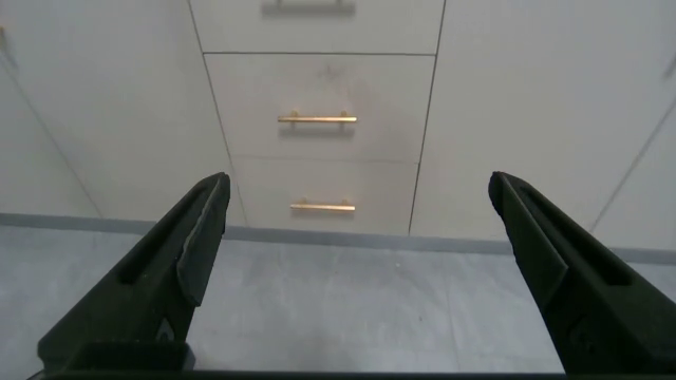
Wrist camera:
how far away is the spot at pixel (186, 151) from the camera in this shot
Tell me briefly.
Close to 73.1 centimetres.
I'm trying to figure out if the spot at pixel (431, 230) or the spot at pixel (85, 60) is closer to the camera. Which? Tell me briefly.
Should be the spot at pixel (85, 60).
Judge whether the spot at pixel (585, 49) lies more than 100 centimetres away from the camera. Write 1 for yes and 0 for no.
0
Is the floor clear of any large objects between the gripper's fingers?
Yes, it is.
What's the camera's distance to the drawers located at (316, 95)? Tell me briefly.
It's 62.6 centimetres away.
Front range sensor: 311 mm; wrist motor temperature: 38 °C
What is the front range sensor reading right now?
311 mm
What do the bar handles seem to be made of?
Brass-like metal
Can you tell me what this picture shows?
Two black gripper fingers frame a view of pale built-in cabinetry with gold-coloured handles above a grey floor.
